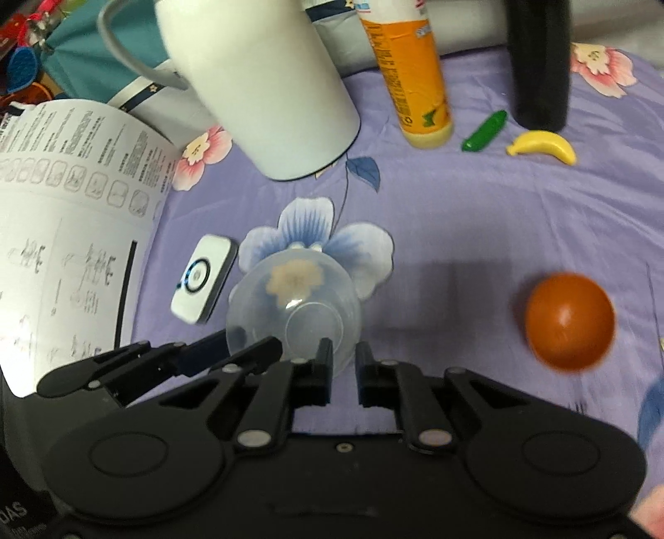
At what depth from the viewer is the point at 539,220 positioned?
8.41 inches

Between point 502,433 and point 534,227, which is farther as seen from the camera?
point 534,227

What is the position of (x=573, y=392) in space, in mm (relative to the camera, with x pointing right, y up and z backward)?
(157, -81, -156)

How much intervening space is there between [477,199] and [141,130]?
53.8 centimetres

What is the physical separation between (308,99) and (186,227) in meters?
0.242

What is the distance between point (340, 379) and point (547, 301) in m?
0.161

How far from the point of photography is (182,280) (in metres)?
0.324

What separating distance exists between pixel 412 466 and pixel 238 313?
0.151 m

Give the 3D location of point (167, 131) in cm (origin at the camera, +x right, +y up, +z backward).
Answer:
(-32.8, 26.7, -46.1)

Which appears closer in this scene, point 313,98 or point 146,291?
point 313,98

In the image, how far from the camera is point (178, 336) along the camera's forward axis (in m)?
0.314

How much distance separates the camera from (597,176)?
19.9 centimetres

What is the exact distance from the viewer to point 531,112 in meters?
0.232

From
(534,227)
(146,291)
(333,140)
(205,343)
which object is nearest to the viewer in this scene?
(205,343)

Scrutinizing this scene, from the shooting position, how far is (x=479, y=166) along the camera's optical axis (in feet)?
0.820

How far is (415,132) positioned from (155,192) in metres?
0.423

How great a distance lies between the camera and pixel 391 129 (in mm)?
317

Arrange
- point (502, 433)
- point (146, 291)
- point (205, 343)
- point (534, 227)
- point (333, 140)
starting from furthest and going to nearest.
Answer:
point (146, 291)
point (333, 140)
point (534, 227)
point (205, 343)
point (502, 433)

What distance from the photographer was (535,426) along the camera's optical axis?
0.173ft

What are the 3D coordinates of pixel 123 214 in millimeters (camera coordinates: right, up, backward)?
(-341, 93, -383)

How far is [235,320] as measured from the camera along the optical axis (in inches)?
6.97

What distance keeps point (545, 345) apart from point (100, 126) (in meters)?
0.641

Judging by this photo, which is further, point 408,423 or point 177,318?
point 177,318
